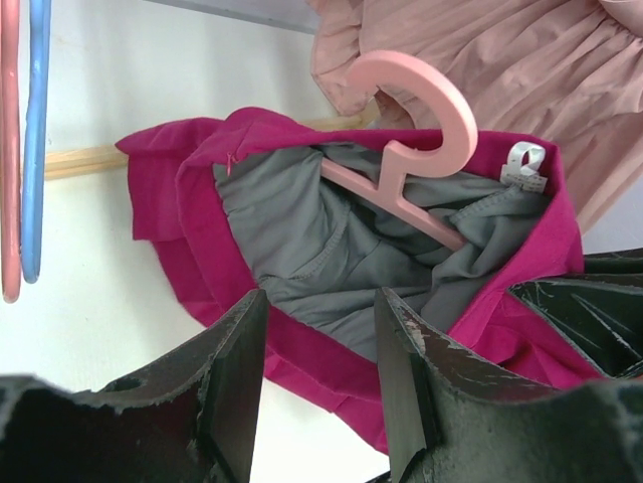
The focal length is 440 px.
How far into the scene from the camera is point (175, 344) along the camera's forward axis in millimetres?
494

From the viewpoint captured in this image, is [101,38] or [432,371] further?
[101,38]

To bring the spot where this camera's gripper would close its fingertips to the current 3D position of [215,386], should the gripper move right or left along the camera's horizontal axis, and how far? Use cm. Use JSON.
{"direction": "left", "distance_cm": 1.8}

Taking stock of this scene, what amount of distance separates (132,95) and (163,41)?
10.4 centimetres

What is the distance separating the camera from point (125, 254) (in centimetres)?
49.6

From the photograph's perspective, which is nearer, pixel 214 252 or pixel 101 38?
pixel 214 252

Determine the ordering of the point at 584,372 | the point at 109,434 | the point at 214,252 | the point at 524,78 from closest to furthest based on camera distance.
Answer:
the point at 109,434 < the point at 584,372 < the point at 214,252 < the point at 524,78

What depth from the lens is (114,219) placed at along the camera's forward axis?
500 mm

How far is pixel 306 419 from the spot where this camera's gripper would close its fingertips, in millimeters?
446

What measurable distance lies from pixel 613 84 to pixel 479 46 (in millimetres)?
111

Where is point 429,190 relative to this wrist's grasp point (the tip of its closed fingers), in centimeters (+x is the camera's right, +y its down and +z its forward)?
(6.8, -5.1, 12.1)

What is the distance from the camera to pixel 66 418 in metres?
0.04

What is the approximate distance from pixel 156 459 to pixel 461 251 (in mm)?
217

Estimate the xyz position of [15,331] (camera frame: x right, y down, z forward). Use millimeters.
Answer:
(-299, 88, 423)

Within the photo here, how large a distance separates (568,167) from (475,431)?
0.41 metres

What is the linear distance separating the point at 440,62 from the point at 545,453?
0.42 metres

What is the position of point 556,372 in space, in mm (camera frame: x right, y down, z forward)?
(153, 86, 279)

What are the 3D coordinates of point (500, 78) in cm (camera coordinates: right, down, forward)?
(15.3, -13.9, 36.8)

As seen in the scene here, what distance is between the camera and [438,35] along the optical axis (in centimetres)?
39.3

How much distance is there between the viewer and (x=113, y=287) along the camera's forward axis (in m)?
0.48

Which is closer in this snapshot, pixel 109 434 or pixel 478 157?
pixel 109 434

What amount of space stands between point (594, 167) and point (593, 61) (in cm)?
8.6

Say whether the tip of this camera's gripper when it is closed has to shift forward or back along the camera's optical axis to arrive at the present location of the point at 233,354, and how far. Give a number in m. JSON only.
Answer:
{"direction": "back", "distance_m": 0.057}

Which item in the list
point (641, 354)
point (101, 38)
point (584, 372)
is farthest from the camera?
point (101, 38)

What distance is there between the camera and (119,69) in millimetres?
558

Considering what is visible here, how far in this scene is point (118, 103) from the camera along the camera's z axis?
21.47 inches

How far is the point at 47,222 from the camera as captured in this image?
465 millimetres
